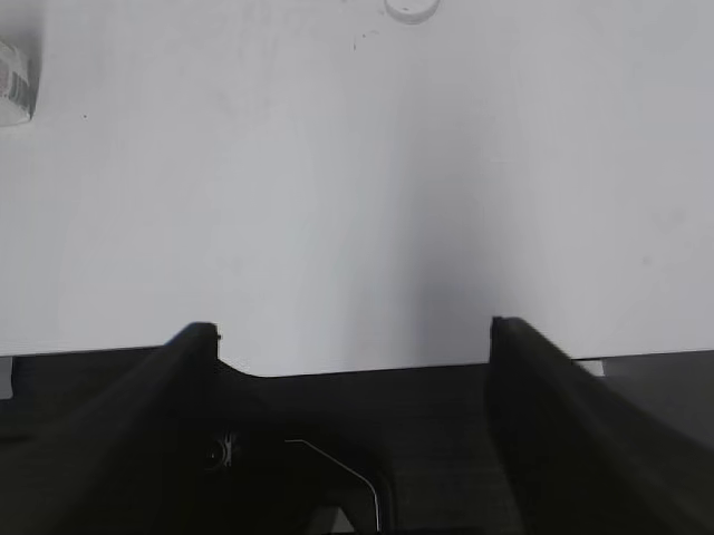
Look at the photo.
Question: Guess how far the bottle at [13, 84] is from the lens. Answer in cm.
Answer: Looks like 37.7 cm.

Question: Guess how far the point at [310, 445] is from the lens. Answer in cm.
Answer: Looks like 114.9 cm.

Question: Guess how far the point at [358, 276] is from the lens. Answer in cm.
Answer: Looks like 35.7 cm.

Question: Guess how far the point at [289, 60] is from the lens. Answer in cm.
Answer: Looks like 39.5 cm.

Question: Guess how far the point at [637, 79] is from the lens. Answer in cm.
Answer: Looks like 37.3 cm.

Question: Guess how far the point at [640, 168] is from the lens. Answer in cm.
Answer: Looks like 35.9 cm.

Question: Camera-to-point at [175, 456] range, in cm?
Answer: Close to 9.6 cm.

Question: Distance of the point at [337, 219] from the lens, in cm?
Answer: The camera is 36.6 cm from the point at [337, 219].

